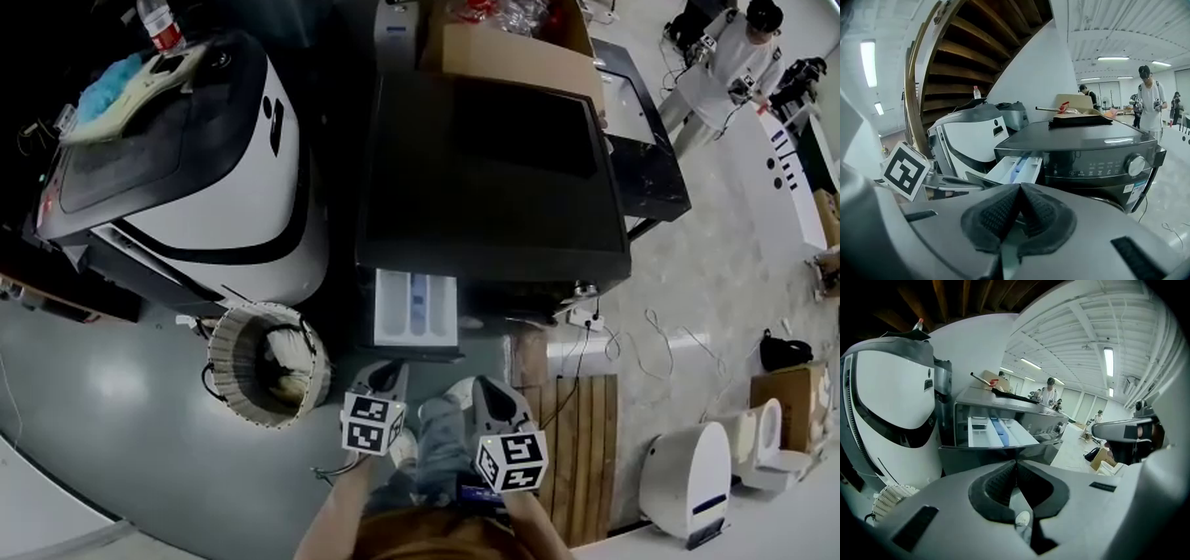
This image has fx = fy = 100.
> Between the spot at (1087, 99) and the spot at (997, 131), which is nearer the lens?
Should be the spot at (997, 131).
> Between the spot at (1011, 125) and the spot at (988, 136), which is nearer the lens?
Should be the spot at (988, 136).
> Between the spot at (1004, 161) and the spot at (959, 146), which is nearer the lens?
Should be the spot at (1004, 161).
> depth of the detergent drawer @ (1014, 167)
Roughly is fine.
I'd estimate 323mm.
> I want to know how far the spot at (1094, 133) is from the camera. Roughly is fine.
Roughly 293mm.
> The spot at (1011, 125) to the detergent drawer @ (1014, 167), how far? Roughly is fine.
1007mm or so.
